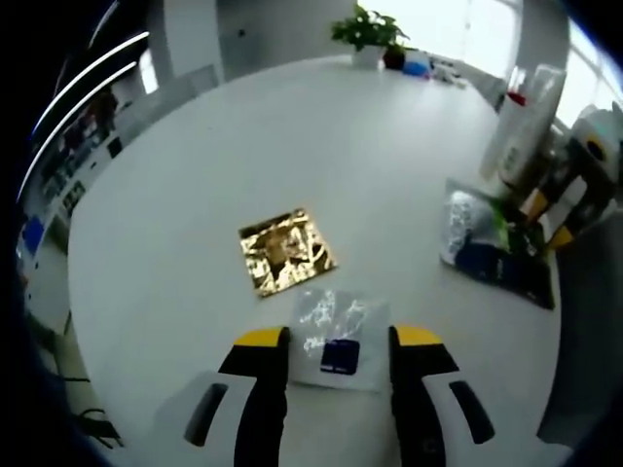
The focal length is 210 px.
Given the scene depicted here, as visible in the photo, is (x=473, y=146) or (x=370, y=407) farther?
(x=473, y=146)

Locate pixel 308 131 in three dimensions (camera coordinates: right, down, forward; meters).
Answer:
(-0.032, -0.154, 0.266)

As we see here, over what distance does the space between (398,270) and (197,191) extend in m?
0.232

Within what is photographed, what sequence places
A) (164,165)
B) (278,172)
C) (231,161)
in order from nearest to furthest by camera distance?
(278,172) < (231,161) < (164,165)

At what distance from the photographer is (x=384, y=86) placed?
0.456 m

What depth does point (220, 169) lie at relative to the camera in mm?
225

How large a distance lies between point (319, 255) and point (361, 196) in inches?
2.85

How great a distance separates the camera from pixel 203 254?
0.509ft

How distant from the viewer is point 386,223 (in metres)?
0.169

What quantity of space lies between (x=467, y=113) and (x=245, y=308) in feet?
2.018

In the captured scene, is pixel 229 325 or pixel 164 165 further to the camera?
pixel 164 165

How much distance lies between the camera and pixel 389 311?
0.418ft

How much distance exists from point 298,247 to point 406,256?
8.3 centimetres

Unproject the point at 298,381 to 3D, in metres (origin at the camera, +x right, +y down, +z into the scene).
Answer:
(-0.020, 0.087, 0.103)

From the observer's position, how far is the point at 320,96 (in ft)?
1.224

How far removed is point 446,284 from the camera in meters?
0.136

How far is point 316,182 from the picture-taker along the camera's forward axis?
20.0 centimetres

